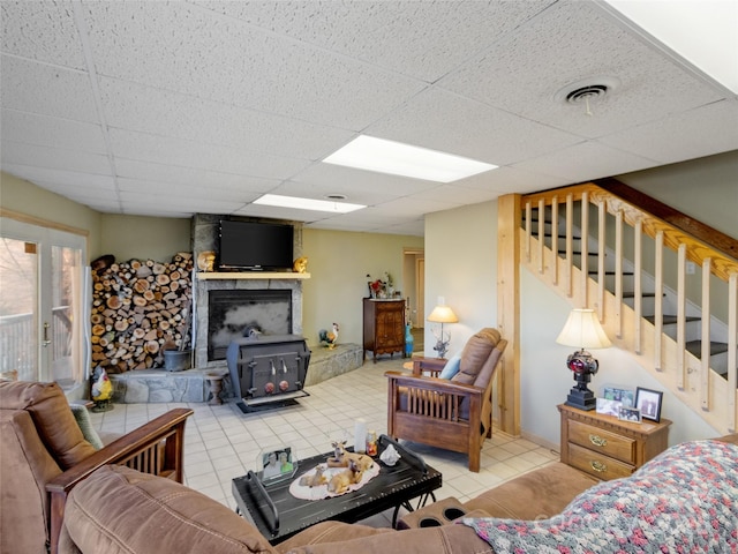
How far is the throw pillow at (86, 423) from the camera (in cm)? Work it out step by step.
Endpoints: (76, 403), (97, 450)
True size ≈ 26.0 cm
Size in the image = √((97 - 76)² + (450 - 403)²) = 51 px
Focal length ≈ 380 px
Distance from the camera = focal length × true size / size in the image = 380 × 26.0 / 51 = 193.7 cm
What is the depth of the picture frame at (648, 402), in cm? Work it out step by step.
Endpoints: (649, 388), (649, 420)
True size ≈ 21.6 cm
Size in the image = 420 - 388 = 32 px
Distance from the camera = focal length × true size / size in the image = 380 × 21.6 / 32 = 256.5 cm
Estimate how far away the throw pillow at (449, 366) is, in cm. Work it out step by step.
Endpoints: (459, 354), (444, 379)
True size ≈ 25.6 cm
Size in the image = √((459 - 444)² + (379 - 354)²) = 29 px
Distance from the camera = focal length × true size / size in the image = 380 × 25.6 / 29 = 335.4 cm
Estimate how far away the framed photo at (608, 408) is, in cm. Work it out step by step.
Endpoints: (596, 401), (622, 405)
True size ≈ 19.0 cm
Size in the image = √((622 - 596)² + (405 - 401)²) = 26 px
Distance from the camera = focal length × true size / size in the image = 380 × 19.0 / 26 = 277.7 cm
